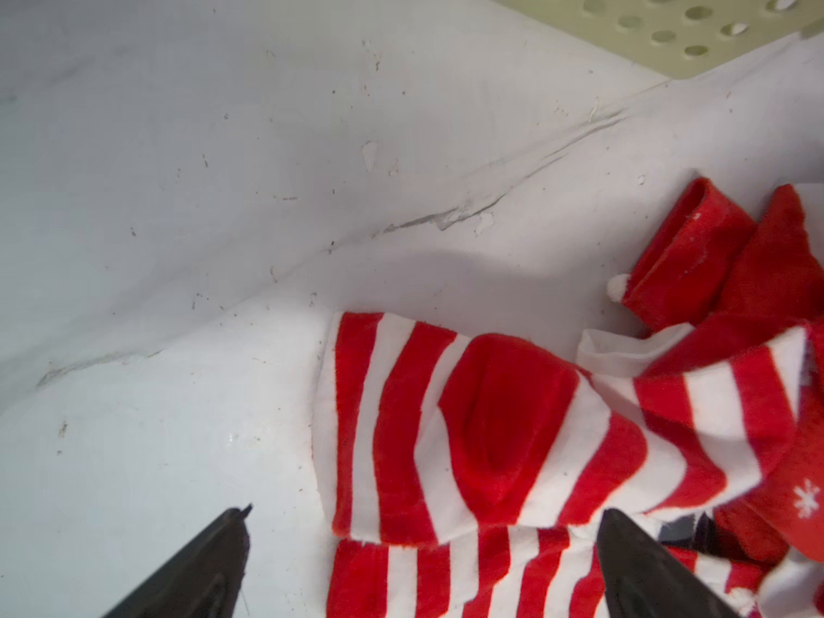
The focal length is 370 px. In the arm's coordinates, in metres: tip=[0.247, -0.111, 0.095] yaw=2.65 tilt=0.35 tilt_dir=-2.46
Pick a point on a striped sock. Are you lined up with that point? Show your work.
Striped sock: at (451, 590)
Where the gripper would land: (417, 477)
Offset right in the image ~ 0.020 m
Offset up in the image ~ -0.080 m
Image right, in the arm's axes = (cos(yaw), sin(yaw)) = (cos(2.65), sin(2.65)) = (-0.882, 0.472)
Image up, in the arm's axes = (-sin(yaw), cos(yaw)) = (-0.472, -0.882)
Move = offset right * image right + offset up * image up = 0.020 * (-0.882, 0.472) + (-0.080) * (-0.472, -0.882) = (0.020, 0.080) m
Target = tip + move = (0.247, -0.111) + (0.020, 0.080) = (0.267, -0.031) m
Length of the move = sqrt(0.020**2 + 0.080**2) = 0.082 m
Lined up (within 0.02 m)? 0.082 >= 0.02, so no
